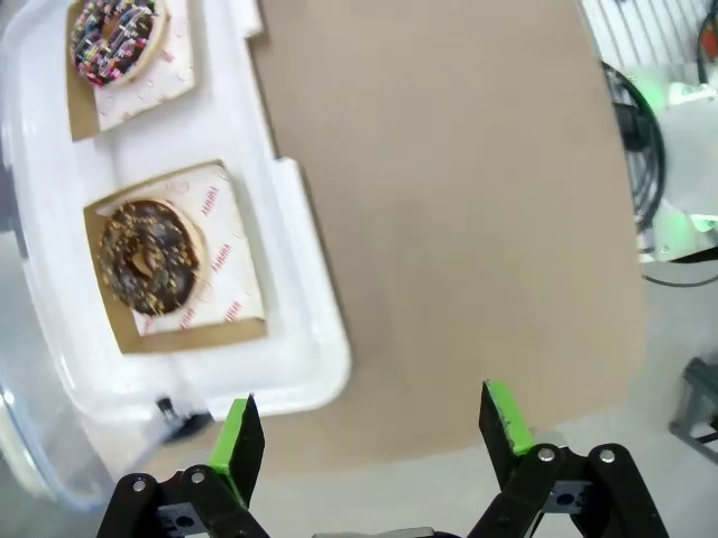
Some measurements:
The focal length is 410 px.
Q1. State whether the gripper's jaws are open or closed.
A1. Open

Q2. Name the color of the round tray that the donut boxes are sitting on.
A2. The tray isn't round; it's roughly rectangular and white

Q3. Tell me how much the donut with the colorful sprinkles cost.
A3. Can't tell from the photo

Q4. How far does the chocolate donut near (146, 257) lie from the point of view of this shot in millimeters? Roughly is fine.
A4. About 285 mm.

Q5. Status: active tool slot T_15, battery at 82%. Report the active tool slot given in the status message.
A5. T_15

